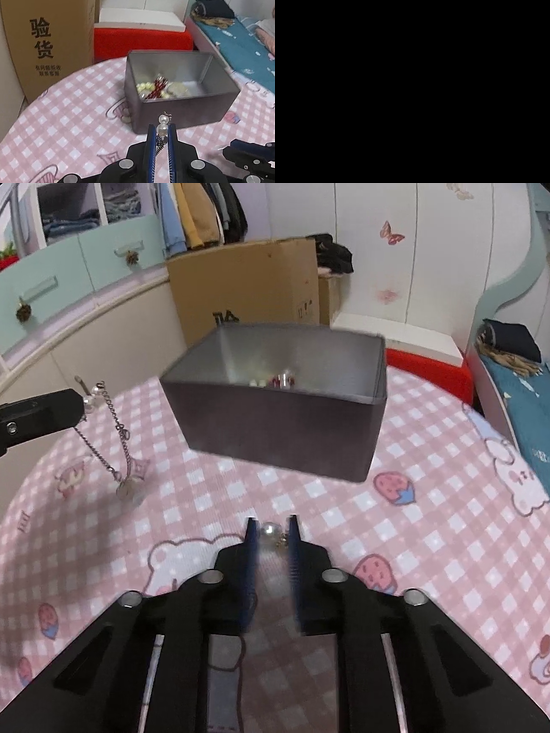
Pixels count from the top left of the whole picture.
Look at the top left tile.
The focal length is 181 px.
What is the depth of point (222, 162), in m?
0.22
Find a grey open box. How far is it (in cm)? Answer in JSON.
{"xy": [180, 99], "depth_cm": 20.1}
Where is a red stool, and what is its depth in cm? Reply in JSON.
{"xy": [142, 38], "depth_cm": 125.1}
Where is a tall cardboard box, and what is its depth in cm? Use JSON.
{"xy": [49, 26], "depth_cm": 66.8}
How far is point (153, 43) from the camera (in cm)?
130.9
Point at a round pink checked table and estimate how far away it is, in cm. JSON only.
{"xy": [60, 137], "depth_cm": 19.9}
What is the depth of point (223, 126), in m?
0.27
